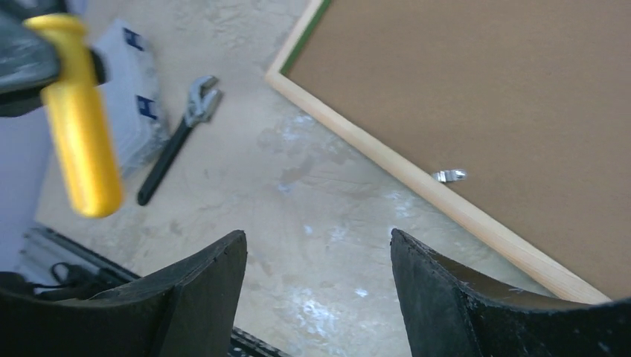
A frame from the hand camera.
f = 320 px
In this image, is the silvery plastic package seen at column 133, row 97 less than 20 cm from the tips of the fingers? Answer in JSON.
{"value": false}
